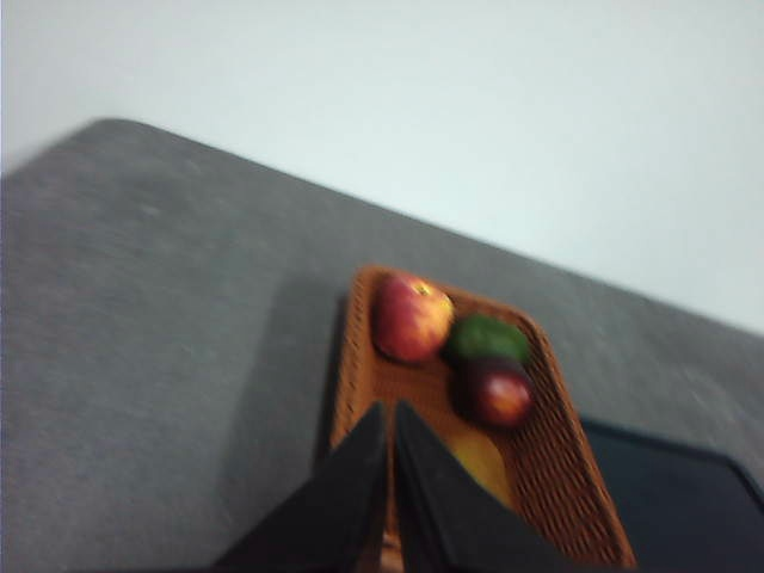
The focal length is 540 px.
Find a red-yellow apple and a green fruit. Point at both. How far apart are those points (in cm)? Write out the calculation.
Red-yellow apple: pixel (411, 316), depth ~ 45.0 cm
Green fruit: pixel (486, 338), depth ~ 48.4 cm
Gap across the image ~ 7.1 cm
Depth gap = 48.4 - 45.0 = 3.4 cm
Distance = sqrt(gap across the image**2 + depth gap**2) = sqrt(7.1**2 + 3.4**2) = 7.9 cm
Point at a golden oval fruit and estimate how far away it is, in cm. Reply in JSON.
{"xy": [478, 457], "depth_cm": 35.8}
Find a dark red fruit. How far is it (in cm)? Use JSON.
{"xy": [499, 393], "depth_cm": 42.8}
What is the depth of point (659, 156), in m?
0.76
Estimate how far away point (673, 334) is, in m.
0.80
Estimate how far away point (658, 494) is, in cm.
48.7
